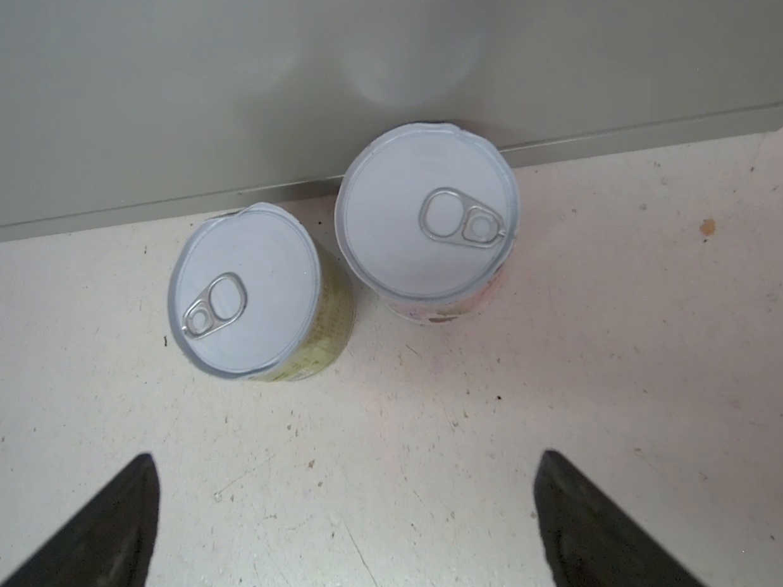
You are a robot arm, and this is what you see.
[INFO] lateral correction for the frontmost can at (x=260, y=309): left
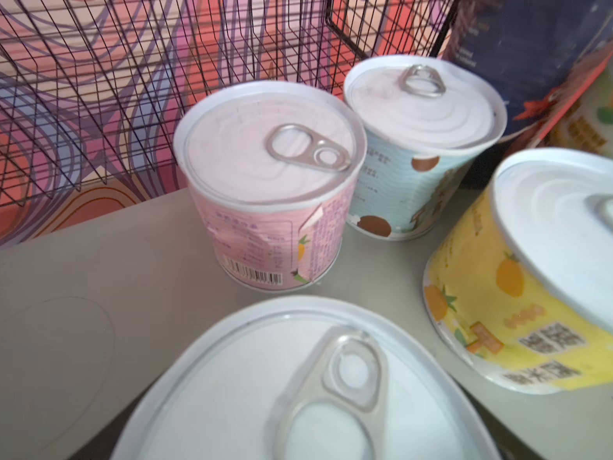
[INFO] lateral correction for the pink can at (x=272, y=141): left
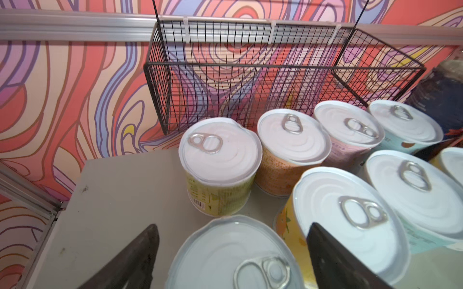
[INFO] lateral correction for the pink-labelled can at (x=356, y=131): right
